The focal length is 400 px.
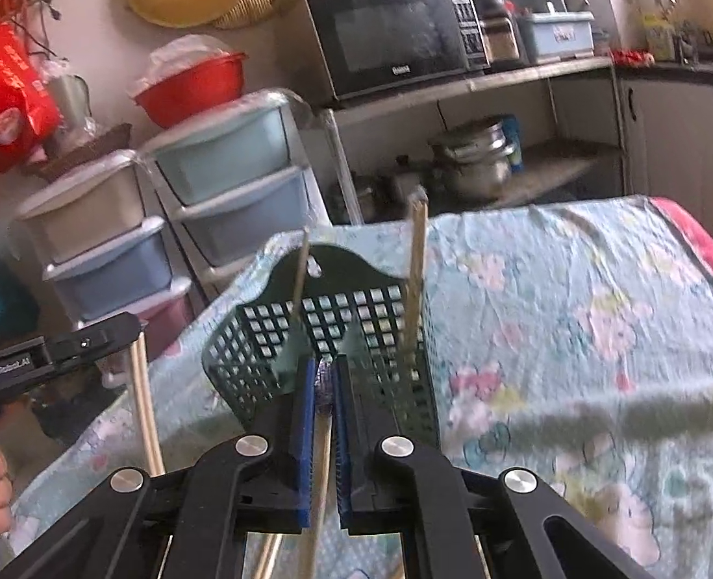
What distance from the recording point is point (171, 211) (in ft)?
2.673

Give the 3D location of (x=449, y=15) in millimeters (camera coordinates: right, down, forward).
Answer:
(255, -691, 826)

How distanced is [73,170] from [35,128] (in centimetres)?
21.9

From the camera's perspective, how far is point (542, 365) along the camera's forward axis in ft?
1.109

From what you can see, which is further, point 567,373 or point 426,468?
point 567,373

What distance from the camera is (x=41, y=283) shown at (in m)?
0.960

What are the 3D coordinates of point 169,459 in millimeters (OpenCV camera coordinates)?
(-181, 172, 339)

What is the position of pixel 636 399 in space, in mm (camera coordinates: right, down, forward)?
(221, 88, 247)

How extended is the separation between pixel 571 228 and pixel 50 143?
4.029ft

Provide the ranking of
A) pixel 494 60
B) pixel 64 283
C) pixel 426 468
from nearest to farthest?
1. pixel 426 468
2. pixel 64 283
3. pixel 494 60

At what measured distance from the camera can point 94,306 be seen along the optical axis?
2.644ft

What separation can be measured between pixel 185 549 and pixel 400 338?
272 mm

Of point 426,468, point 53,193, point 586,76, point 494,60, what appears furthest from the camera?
point 586,76

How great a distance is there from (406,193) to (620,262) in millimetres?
808

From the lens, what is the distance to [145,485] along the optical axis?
6.2cm

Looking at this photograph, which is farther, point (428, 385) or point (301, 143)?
point (301, 143)

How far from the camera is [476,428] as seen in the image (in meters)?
0.294

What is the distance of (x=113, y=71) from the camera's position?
846 millimetres

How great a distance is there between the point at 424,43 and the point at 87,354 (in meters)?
0.963

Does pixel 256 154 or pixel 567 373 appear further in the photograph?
pixel 256 154

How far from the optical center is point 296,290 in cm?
31.7

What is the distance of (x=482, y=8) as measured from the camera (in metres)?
0.871

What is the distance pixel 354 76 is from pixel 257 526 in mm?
895
